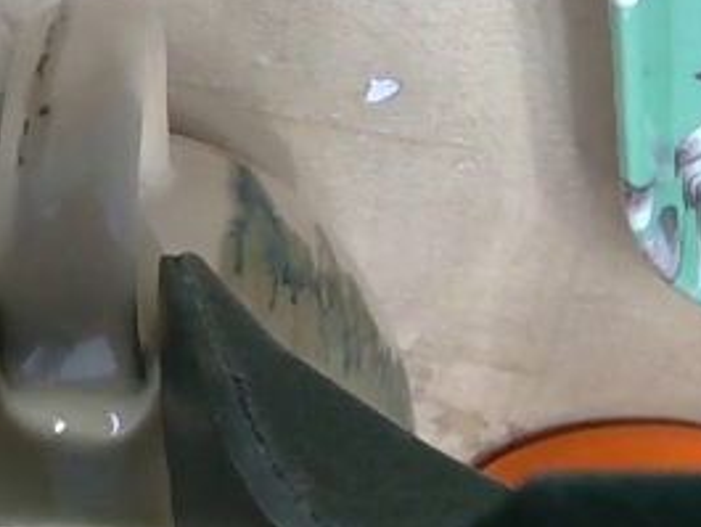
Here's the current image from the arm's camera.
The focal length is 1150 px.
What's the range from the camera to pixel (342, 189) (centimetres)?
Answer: approximately 22.4 centimetres
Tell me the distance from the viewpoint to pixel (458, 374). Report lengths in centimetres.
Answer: approximately 27.2 centimetres
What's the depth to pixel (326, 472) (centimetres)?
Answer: approximately 8.0 centimetres
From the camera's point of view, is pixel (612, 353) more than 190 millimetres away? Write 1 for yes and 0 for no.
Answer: 1
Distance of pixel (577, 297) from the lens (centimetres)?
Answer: approximately 25.3 centimetres
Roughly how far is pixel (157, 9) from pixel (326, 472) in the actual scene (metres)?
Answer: approximately 0.125 metres
